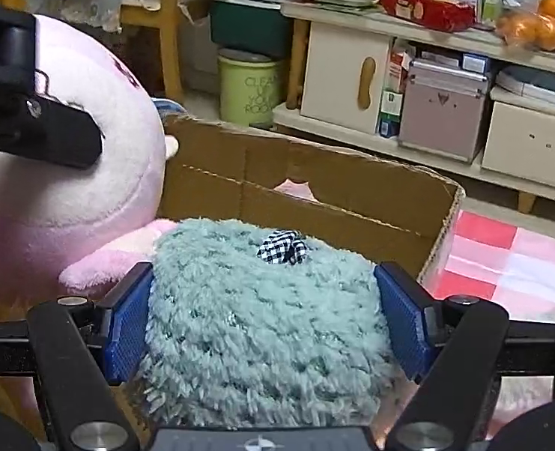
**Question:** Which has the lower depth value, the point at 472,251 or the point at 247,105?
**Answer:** The point at 472,251.

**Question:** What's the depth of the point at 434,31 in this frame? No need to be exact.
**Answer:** 1.4 m.

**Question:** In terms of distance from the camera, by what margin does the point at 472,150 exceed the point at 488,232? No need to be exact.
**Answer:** 0.9 m.

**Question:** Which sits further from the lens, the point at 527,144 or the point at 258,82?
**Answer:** The point at 258,82.

